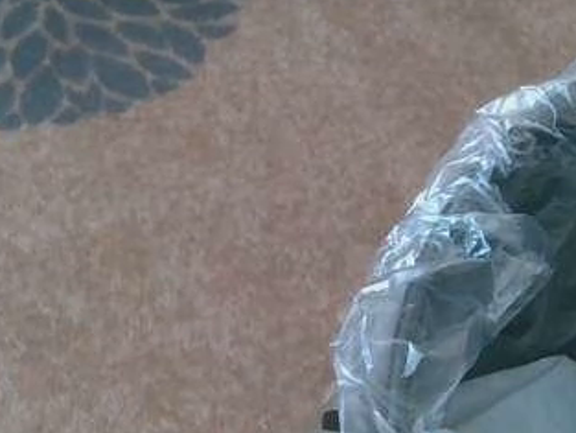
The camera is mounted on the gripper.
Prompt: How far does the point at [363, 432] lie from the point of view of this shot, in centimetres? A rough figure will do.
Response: 16

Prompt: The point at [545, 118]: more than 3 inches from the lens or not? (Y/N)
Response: Y

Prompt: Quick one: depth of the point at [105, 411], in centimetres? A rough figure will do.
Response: 45

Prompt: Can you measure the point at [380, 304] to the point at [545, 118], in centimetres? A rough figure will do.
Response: 7

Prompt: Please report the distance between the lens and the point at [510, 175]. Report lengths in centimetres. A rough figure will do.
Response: 18

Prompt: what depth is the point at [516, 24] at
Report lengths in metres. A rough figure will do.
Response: 0.70

